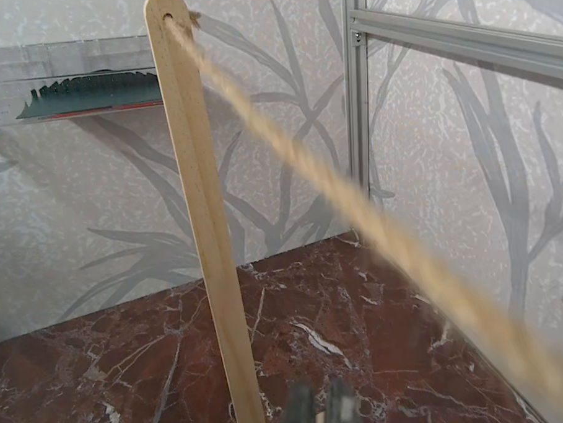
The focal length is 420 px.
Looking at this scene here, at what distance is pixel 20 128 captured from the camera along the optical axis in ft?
2.16

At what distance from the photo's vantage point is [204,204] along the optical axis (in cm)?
30.2

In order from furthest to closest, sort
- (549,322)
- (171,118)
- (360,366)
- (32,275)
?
(32,275), (360,366), (549,322), (171,118)

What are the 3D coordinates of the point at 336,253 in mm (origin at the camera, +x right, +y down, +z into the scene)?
(106, 71, 797)

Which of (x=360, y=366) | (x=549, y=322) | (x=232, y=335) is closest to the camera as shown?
(x=232, y=335)

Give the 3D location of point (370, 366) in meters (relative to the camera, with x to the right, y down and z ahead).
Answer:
(0.123, 0.192, 0.586)

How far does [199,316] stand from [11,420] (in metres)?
0.26

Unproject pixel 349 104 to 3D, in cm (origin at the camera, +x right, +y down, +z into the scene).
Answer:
(13.5, -19.6, 78.9)

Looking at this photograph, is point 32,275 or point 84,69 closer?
point 84,69

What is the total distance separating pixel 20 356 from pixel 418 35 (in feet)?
2.40

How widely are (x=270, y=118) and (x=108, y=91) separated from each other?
0.912 ft

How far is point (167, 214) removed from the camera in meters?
0.79

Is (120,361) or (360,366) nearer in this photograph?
(360,366)

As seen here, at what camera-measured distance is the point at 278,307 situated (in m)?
0.70

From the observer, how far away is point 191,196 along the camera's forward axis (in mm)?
298

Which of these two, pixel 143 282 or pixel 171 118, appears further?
pixel 143 282

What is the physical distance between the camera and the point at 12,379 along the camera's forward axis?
25.74 inches

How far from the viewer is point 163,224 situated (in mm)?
794

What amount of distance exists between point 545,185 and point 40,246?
76.3cm

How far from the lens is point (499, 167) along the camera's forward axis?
0.51 metres

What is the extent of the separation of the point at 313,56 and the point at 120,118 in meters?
0.35

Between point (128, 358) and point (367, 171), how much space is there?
0.52 meters

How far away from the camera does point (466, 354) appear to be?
57.9cm
